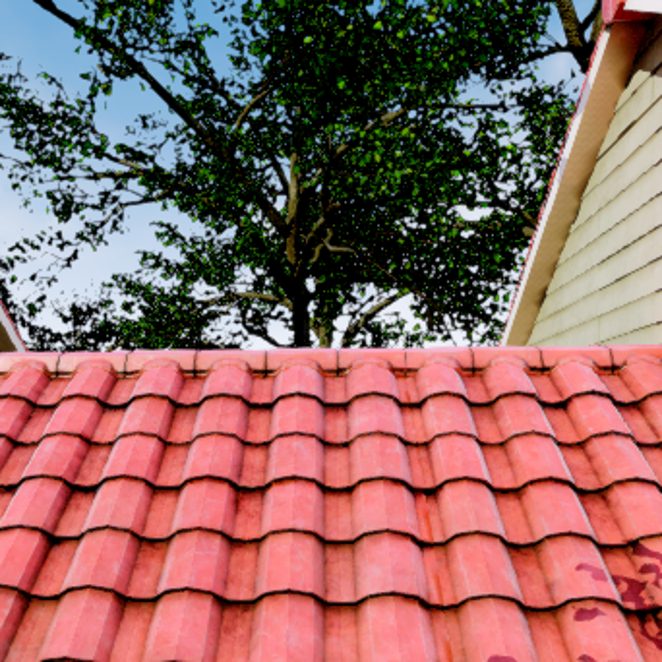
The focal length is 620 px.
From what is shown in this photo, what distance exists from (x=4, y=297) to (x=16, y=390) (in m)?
41.1

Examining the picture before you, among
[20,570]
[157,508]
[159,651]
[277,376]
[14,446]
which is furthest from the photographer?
[277,376]

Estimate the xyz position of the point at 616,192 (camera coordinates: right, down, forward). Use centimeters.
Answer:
(248, -114, 610)

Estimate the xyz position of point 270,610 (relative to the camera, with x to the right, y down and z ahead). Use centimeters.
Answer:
(-32, 148, 305)

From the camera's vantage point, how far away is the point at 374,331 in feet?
135

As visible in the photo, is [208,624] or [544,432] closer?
[208,624]

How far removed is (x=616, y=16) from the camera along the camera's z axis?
5.67 metres

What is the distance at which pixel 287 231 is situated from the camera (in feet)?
68.8

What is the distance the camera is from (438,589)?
326cm

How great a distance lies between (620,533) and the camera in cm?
361

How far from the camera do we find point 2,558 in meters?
3.23

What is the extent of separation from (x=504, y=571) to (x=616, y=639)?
594 mm

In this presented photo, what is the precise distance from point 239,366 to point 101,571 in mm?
2060

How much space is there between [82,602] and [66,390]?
1968mm

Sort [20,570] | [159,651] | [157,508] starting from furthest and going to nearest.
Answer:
[157,508]
[20,570]
[159,651]

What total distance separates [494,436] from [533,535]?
2.80ft

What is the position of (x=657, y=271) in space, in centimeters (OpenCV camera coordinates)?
(251, -39, 530)

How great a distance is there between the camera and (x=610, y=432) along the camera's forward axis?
13.8 ft

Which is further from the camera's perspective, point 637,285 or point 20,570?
point 637,285

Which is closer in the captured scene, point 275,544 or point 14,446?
point 275,544

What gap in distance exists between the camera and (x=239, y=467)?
3.97 m

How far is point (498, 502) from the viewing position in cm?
381

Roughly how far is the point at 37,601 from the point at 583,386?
153 inches
